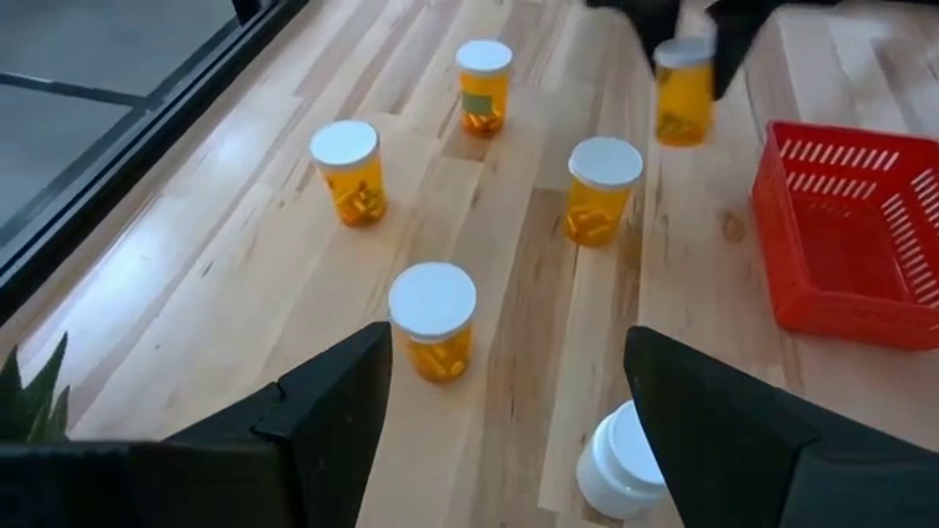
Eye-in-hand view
The translucent orange pill bottle near column 484, row 56: how far above or below the gripper axis, as the wrist camera sees it (cm)? Say it as you would aloud.
Up by eight centimetres
In gripper-forward terms, how far away is the basket near column 845, row 185 from the tips (cm)? Say it as you would aloud.
Twenty-six centimetres
Figure out the distance from the fingertips to the white cap near column 432, row 295. (in cm) Say it as you would aloud.
Fourteen centimetres
State the lateral offset of the basket near column 845, row 185 with respect to the gripper tips. (in cm) Say it as you would aloud.
Right by twenty-seven centimetres
Would the gripper still be short of the translucent orange pill bottle near column 484, row 56 after advancing 20 centimetres in the direction it points? (Y/N)
Y
